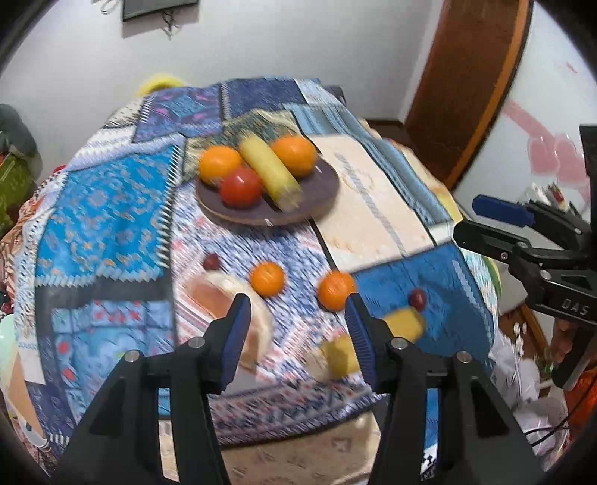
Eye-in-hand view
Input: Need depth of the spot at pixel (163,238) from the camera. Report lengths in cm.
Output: 23.0 cm, roughly.
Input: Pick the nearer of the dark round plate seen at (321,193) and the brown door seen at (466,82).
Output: Looks like the dark round plate.
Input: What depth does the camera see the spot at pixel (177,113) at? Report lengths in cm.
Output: The camera is 39.9 cm from the spot at pixel (177,113).
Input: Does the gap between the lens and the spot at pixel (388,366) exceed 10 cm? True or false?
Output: false
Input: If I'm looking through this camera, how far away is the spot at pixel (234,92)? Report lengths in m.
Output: Estimated at 0.499 m.
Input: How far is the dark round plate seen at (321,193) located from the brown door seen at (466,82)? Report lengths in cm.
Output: 196.9 cm or so.
